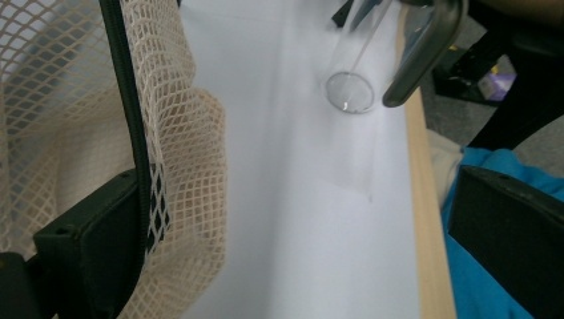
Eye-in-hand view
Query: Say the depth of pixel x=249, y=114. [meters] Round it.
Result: Around 0.26 m
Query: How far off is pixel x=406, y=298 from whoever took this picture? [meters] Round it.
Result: Around 0.21 m
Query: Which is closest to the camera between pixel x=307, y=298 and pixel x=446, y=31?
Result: Pixel x=446, y=31
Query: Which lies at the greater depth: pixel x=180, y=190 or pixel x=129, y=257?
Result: Pixel x=180, y=190
